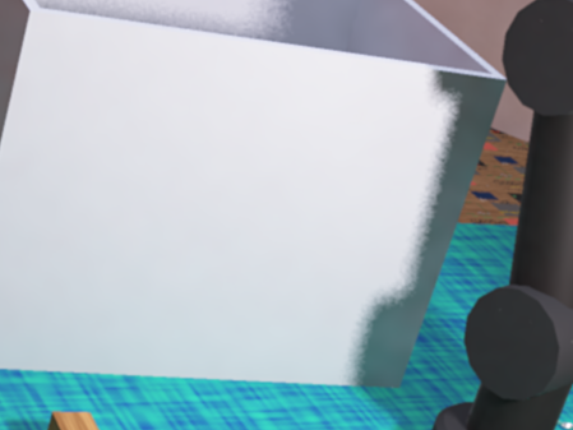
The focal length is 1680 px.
* **point column 336, row 263 depth (from camera):** 1.034 m
* **point column 44, row 253 depth (from camera):** 0.955 m
* **point column 327, row 88 depth (from camera):** 0.973 m
